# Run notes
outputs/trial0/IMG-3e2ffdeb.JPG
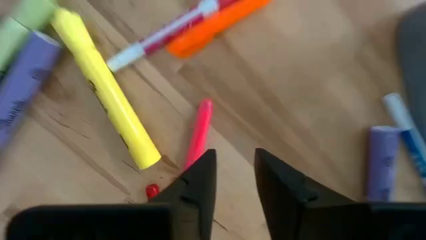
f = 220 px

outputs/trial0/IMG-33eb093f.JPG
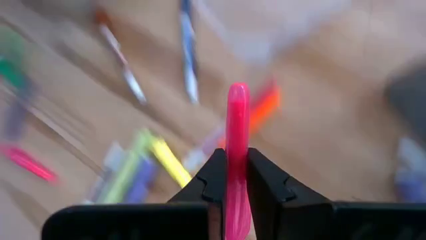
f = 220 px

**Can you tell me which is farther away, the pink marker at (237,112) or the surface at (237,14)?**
the surface at (237,14)

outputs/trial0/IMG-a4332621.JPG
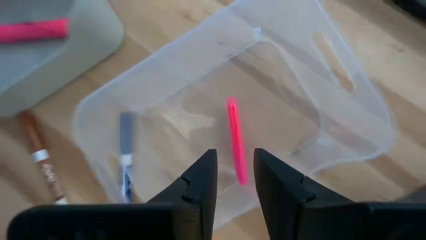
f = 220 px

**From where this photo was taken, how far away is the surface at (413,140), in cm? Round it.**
21 cm

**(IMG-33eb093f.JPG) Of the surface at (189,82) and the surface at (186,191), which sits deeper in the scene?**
the surface at (189,82)

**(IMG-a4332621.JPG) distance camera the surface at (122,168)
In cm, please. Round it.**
23 cm

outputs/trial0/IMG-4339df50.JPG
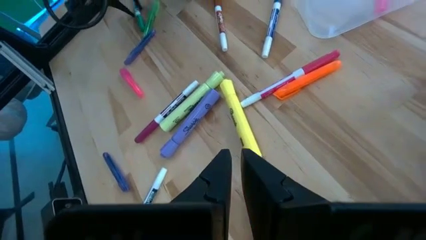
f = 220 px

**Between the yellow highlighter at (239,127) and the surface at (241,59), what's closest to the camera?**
the yellow highlighter at (239,127)

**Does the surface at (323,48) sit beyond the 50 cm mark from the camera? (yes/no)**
no

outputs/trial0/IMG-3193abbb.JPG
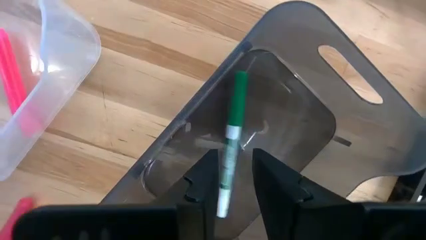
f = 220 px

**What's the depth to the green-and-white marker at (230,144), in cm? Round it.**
19 cm

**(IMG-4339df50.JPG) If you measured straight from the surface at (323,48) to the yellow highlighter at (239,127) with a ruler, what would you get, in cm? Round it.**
15 cm

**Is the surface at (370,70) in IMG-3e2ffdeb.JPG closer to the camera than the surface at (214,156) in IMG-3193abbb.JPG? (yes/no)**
no

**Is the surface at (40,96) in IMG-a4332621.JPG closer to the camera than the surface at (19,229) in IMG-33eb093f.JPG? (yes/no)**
yes

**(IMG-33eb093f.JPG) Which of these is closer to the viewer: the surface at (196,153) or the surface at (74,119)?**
the surface at (196,153)

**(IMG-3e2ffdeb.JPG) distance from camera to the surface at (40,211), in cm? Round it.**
3 cm

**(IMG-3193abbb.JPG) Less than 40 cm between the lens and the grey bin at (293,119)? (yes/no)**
yes

